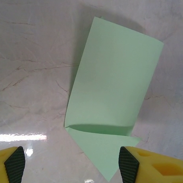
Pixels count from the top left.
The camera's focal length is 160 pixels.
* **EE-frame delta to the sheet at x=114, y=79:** Right 0.05 metres, up 0.01 metres and forward 0.09 metres.
